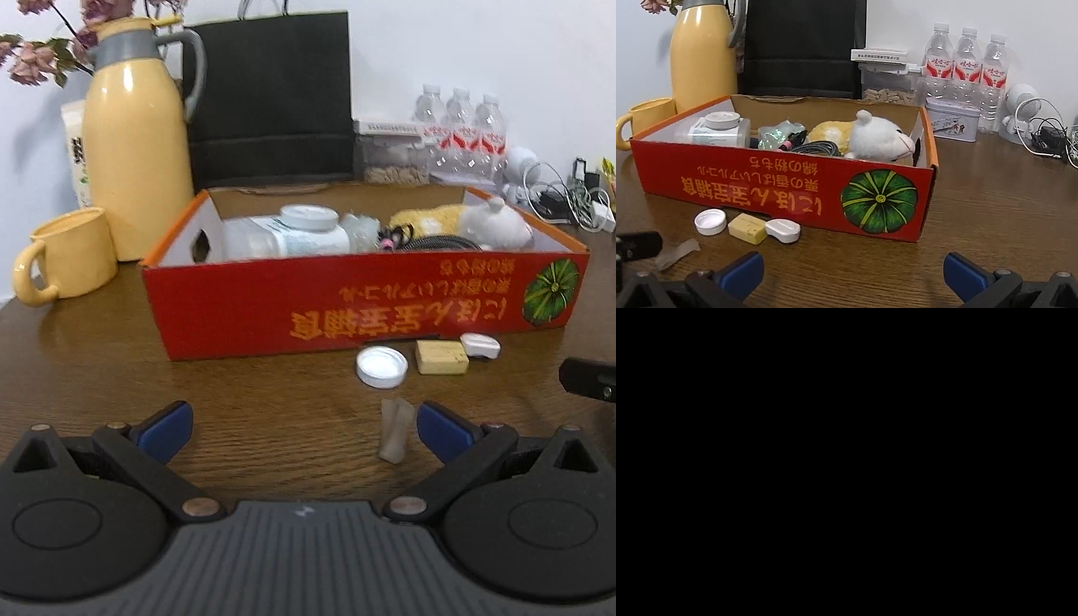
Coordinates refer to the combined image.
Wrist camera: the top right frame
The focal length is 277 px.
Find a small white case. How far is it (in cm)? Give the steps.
Location: (784, 231)
Edges: (764, 225), (799, 236)
Apparent size = sqrt((799 - 764)^2 + (236 - 225)^2) = 37 px
Physical size ≈ 3.0 cm
Distance from the camera = focal length * physical size / apparent size = 277 * 3.0 / 37 = 22.5 cm
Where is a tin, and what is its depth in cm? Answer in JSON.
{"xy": [953, 119], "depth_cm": 47.9}
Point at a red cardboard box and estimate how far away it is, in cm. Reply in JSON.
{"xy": [780, 192], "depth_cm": 22.6}
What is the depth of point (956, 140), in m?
0.490
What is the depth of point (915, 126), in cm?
37.1
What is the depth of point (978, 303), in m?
0.069
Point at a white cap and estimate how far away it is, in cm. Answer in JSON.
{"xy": [709, 222], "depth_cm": 22.1}
